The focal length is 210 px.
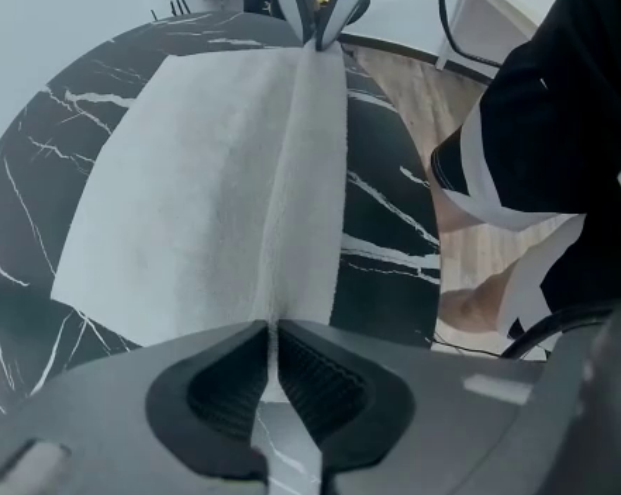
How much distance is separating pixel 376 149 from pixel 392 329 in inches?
5.04

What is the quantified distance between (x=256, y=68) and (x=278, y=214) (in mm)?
170

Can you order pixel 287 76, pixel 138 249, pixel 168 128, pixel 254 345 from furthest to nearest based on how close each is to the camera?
pixel 287 76 > pixel 168 128 > pixel 138 249 > pixel 254 345

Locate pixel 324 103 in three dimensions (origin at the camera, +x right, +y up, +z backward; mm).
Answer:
(16, 118, -154)

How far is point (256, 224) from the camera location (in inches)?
5.47

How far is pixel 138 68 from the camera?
0.534 feet

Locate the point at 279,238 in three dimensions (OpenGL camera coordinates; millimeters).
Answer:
(-19, 5, -129)

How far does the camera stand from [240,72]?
0.545 ft

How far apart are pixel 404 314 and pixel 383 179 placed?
9.2cm

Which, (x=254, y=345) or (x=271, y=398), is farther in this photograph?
(x=271, y=398)

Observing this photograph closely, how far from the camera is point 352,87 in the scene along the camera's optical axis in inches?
6.72

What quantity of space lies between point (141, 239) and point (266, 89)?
0.172 meters

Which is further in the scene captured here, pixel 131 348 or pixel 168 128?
pixel 168 128

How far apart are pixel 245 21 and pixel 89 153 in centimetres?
28.3

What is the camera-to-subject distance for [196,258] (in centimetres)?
12.5

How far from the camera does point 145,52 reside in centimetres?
17.2

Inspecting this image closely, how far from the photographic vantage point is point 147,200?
0.129m

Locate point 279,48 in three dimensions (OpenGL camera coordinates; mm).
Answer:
(-25, 227, -180)

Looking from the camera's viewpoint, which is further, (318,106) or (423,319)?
(318,106)

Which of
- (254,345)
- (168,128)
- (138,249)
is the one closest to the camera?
(254,345)

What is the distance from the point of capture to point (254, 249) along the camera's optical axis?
136 mm

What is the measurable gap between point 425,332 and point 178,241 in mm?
173

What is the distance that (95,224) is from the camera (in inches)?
4.71
